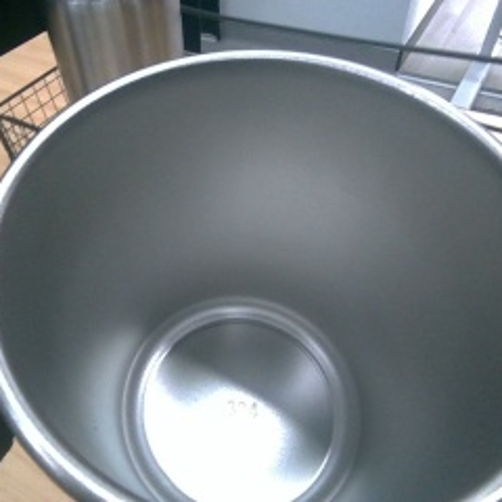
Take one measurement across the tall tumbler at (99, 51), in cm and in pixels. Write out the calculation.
Real size ≈ 8.0 cm
Edges: (55, 51), (180, 51)
Size in the image = 180 - 55 = 125 px
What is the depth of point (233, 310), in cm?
12.2
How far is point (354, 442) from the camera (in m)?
0.100
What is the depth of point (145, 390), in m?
0.110
